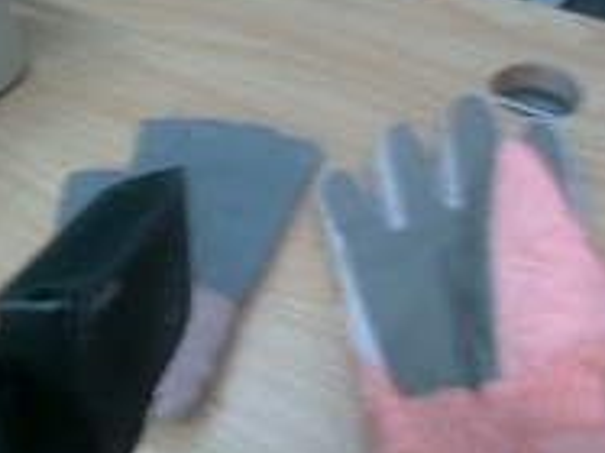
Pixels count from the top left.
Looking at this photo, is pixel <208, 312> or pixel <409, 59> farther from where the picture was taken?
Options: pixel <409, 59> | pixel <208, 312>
pixel <409, 59>
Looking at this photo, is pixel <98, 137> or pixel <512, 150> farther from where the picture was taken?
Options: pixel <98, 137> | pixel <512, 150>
pixel <98, 137>
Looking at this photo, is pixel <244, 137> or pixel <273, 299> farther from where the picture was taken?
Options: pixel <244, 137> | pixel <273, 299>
pixel <244, 137>
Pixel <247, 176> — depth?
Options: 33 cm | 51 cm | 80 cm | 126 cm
33 cm
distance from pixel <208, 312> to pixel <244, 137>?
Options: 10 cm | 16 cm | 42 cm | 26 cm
10 cm
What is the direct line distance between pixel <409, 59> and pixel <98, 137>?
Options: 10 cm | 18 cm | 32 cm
18 cm
